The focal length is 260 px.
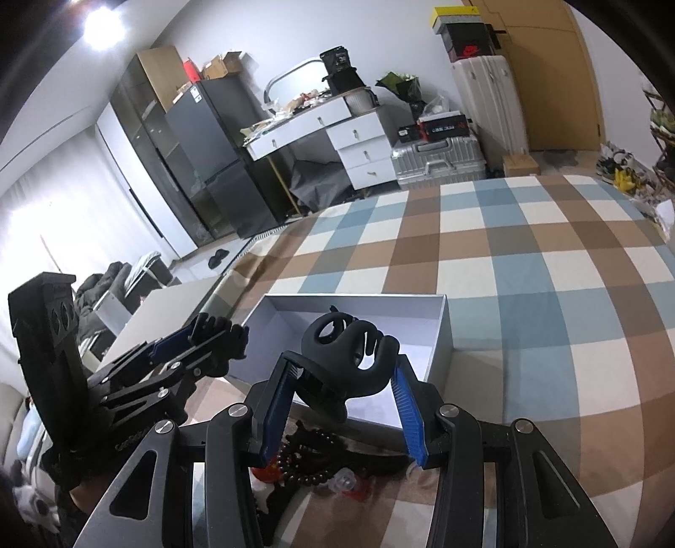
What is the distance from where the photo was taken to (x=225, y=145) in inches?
60.60

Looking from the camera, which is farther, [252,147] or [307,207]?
[307,207]

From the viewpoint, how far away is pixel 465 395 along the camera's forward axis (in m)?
0.17

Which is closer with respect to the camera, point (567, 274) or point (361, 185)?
point (567, 274)

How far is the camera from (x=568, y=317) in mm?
166

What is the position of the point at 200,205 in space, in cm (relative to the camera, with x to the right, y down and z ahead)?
(-142.4, -86.8, 217.9)

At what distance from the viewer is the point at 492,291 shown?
228 mm

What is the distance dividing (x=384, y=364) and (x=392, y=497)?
11.0 cm

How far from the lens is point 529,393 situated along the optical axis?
14.5 cm

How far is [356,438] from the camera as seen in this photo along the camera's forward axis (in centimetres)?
17.1

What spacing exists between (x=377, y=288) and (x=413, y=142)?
1193 millimetres

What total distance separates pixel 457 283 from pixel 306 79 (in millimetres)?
1979

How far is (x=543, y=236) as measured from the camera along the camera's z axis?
0.24m

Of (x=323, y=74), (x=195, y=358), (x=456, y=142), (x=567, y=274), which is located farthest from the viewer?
(x=323, y=74)

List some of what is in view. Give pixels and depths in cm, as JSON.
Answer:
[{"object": "beads", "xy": [307, 459], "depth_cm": 16.3}]

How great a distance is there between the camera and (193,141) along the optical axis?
1529 millimetres

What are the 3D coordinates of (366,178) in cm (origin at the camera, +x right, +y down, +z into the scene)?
(14.1, -74.0, 155.8)

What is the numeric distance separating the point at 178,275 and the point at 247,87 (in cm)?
208.1
